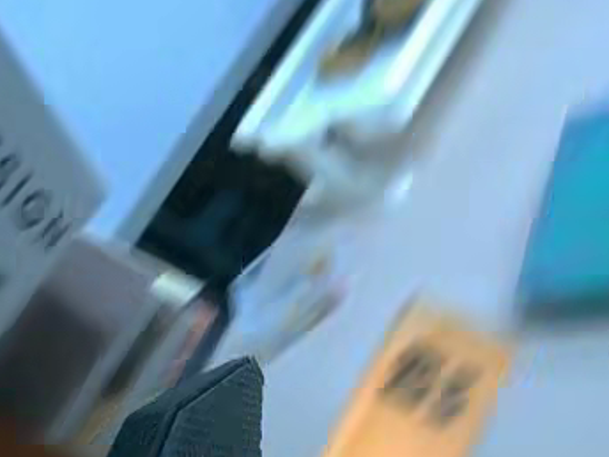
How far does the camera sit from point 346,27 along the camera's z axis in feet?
2.502

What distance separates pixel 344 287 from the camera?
538 millimetres

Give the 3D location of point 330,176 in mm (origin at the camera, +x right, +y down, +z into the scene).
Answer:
(26, -48, 662)

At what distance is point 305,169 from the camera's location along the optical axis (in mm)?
691

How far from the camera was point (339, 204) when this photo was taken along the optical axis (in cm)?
62.2

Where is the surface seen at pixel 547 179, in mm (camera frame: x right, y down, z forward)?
(168, -34, 469)

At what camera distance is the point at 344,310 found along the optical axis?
0.515 metres

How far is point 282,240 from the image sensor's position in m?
0.638

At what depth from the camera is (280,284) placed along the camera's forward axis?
595 millimetres

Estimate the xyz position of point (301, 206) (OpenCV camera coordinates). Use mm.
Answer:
(-1, -20, 655)

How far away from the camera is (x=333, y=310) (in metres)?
0.524

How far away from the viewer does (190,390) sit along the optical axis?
0.294ft
